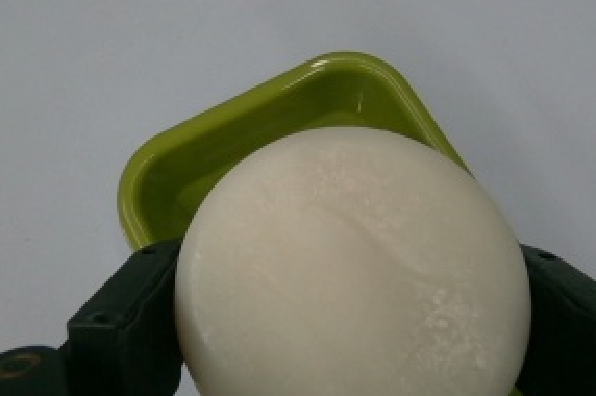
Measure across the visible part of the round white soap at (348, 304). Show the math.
Actual span ~ 5.9 cm
Edges: (176, 304), (528, 304)
Span in pixels = 528 - 176 = 352 px
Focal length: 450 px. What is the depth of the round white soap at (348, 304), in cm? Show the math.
Distance from the camera = focal length * actual span / span in pixels = 450 * 5.9 / 352 = 7.5 cm
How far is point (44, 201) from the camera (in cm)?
16.4
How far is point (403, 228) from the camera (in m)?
0.07
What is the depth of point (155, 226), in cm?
12.8
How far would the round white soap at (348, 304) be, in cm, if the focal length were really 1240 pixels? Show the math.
Distance from the camera = focal length * actual span / span in pixels = 1240 * 5.9 / 352 = 20.8 cm
